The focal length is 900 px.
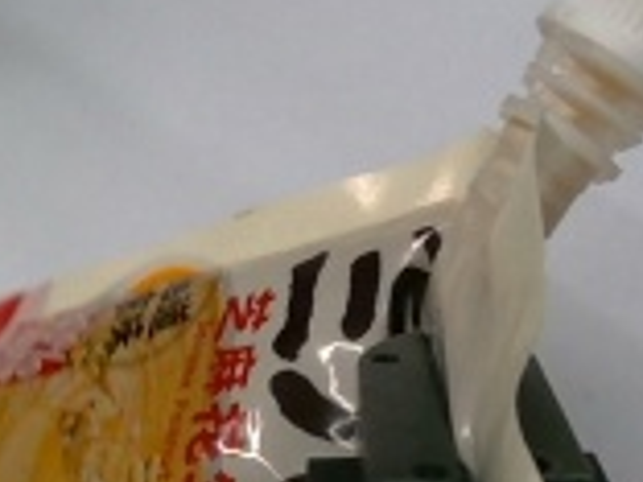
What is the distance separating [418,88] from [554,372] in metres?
0.085

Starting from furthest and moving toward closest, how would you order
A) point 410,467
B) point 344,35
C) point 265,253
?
point 344,35 → point 265,253 → point 410,467

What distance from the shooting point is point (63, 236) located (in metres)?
0.209

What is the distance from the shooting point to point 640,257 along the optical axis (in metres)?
0.182

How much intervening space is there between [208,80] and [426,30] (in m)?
0.057

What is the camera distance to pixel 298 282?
11.0 centimetres

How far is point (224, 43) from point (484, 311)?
174mm

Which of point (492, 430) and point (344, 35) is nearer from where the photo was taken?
point (492, 430)

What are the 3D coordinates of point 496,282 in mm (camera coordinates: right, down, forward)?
(17, 4, 85)

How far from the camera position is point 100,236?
20.7 cm

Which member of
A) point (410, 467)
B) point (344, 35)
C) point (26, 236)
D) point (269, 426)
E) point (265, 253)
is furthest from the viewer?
point (344, 35)

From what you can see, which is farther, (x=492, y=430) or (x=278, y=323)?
(x=278, y=323)

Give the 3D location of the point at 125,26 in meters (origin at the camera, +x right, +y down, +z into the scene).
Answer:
(-0.053, -0.058, 0.254)

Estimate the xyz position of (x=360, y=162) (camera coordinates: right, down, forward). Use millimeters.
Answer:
(9, -18, 209)

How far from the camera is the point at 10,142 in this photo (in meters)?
0.232

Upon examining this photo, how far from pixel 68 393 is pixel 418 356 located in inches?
2.13

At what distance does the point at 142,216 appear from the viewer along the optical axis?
209 mm

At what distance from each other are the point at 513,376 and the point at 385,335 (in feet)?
0.066

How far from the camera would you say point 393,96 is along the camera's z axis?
222 mm

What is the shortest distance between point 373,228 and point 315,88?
122 millimetres

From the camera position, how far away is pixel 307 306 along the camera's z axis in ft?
0.349

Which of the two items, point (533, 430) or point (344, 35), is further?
point (344, 35)

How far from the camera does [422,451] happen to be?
0.077 m
